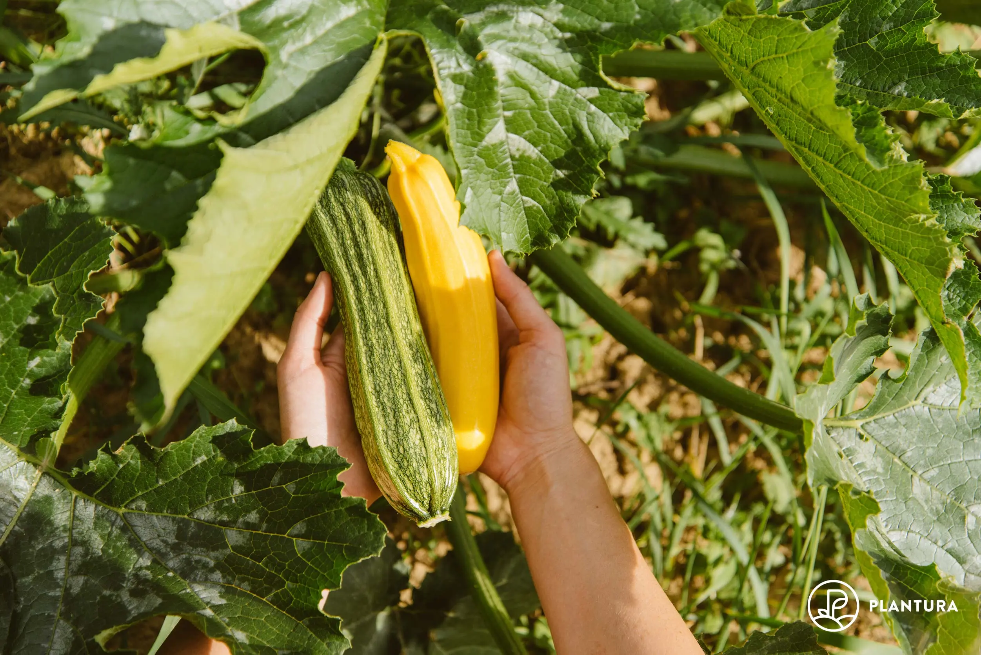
the yellow zucchini near (450, 297) len	22.0 centimetres.
the green striped zucchini near (386, 348) estimated length	25.4 centimetres.
point-to-point distance the green plant stem near (656, 346)–the yellow zucchini near (450, 297)	15.4 centimetres.
breadth of the green plant stem near (656, 346)	1.9 centimetres.
the yellow zucchini near (450, 297) camera depth	63.2 centimetres.
estimated width of the green striped zucchini near (386, 348)	5.3 centimetres.
